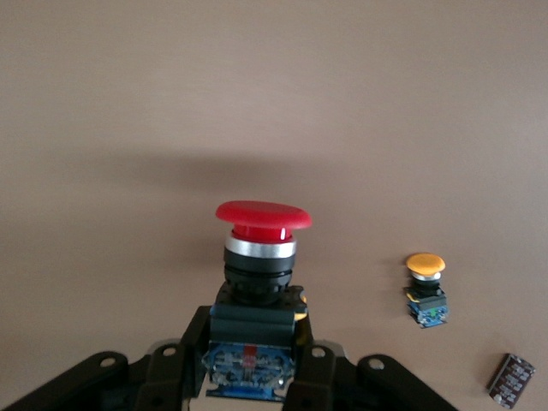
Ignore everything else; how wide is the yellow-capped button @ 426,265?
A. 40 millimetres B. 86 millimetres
A
